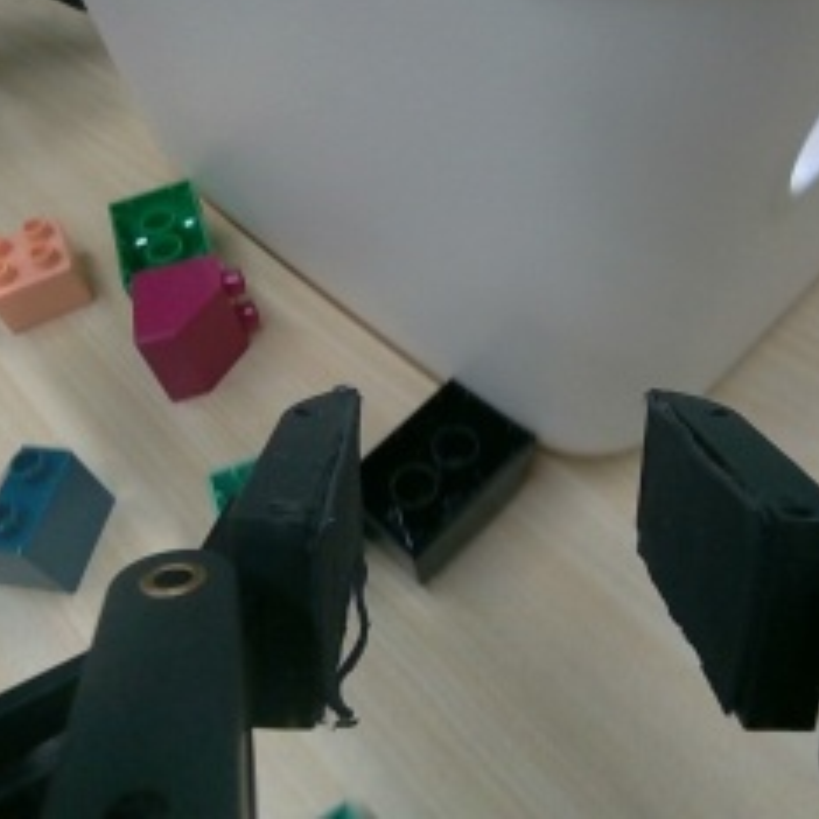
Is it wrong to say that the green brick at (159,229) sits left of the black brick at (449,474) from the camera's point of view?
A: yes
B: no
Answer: B
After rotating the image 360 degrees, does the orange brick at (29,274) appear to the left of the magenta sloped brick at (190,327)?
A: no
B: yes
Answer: B
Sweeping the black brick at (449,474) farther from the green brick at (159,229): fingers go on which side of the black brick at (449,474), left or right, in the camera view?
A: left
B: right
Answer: A
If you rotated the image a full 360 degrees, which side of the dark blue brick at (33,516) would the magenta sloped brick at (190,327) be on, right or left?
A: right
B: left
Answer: A
